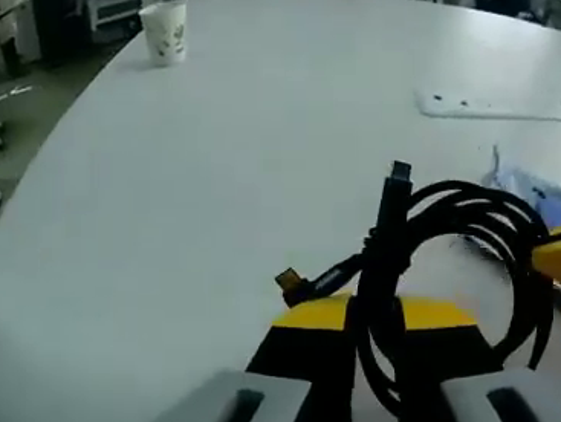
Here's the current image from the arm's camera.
Relative to the camera, the paper cup at x=164, y=28 is deeper than the white table at x=226, y=135 by 7.1 cm.
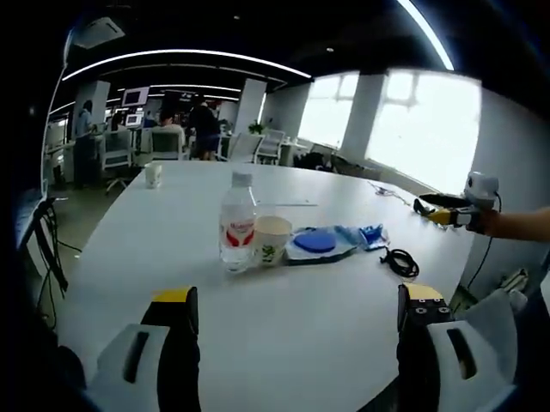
Relative to the camera, the point at x=302, y=121 is deeper than the small blue packet at x=371, y=234 by 383.0 cm.
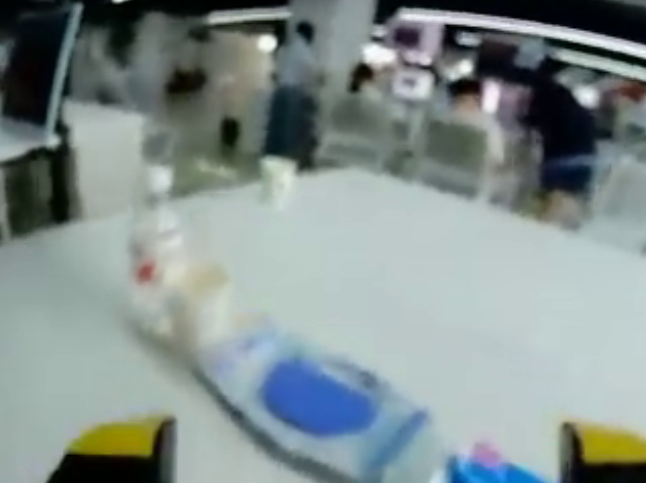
Relative to the camera, the point at x=577, y=149 is deeper than the point at x=318, y=176 by 108.1 cm.
